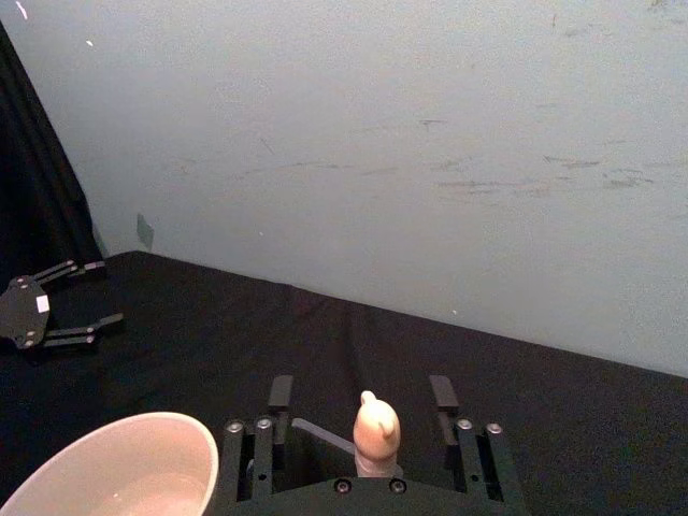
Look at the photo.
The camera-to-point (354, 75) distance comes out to 0.418 metres.
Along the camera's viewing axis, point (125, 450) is 0.301 metres out.
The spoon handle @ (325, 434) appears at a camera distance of 0.197 metres.
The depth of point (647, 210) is 0.322 metres.
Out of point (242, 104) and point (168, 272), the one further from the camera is point (168, 272).
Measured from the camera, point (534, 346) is 0.409 metres away.
